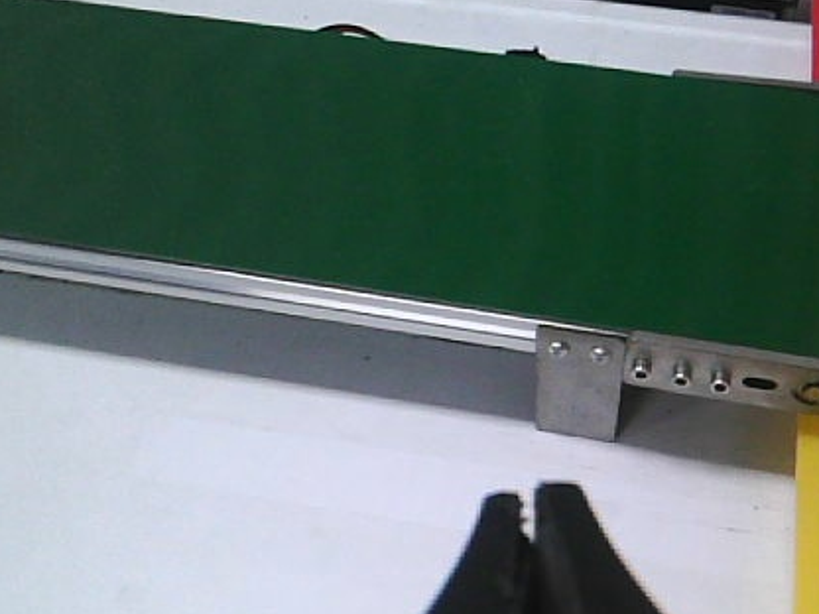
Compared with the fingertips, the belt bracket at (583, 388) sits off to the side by 1.8 cm to the right.
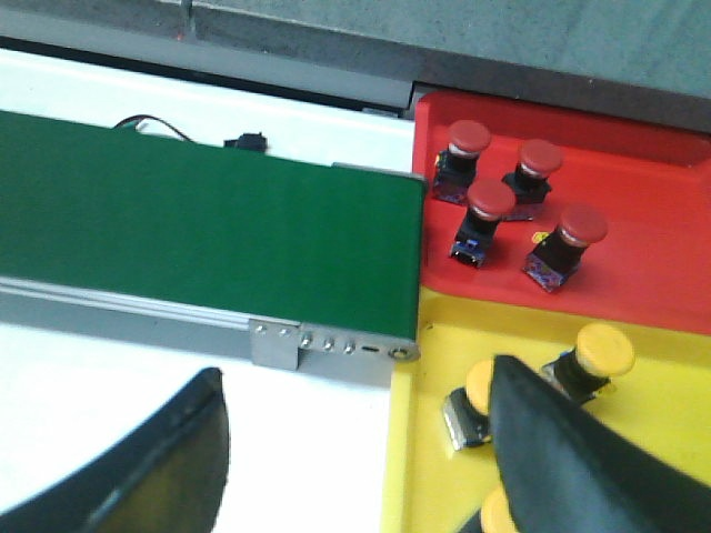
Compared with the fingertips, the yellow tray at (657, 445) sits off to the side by 21.6 cm to the right.
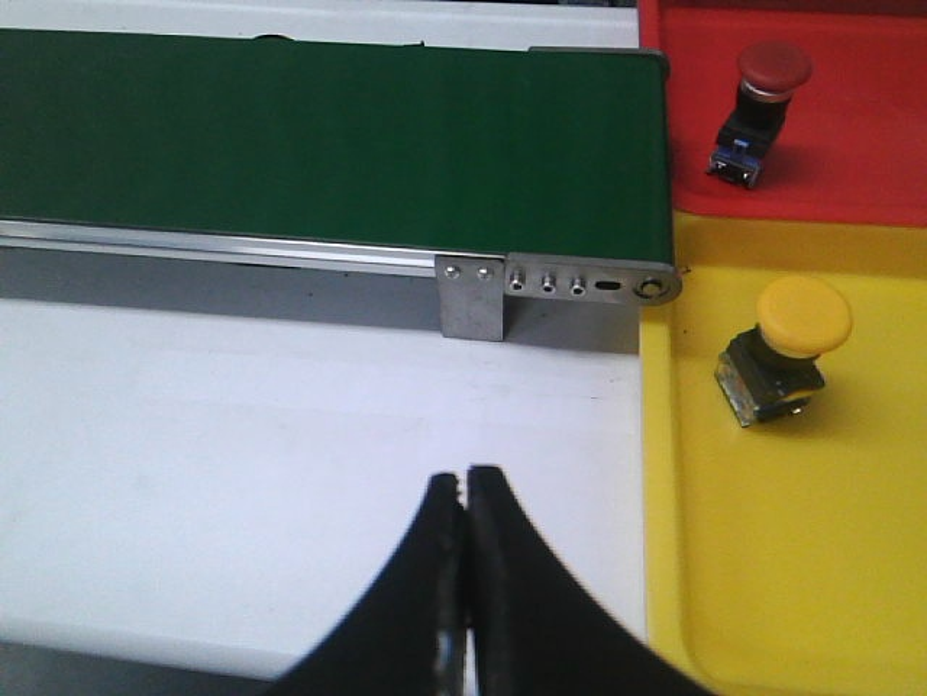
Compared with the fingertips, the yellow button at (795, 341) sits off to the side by 13.3 cm to the right.
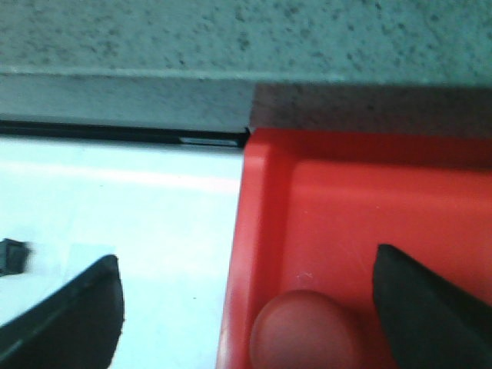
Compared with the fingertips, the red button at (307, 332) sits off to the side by 1.9 cm to the right.
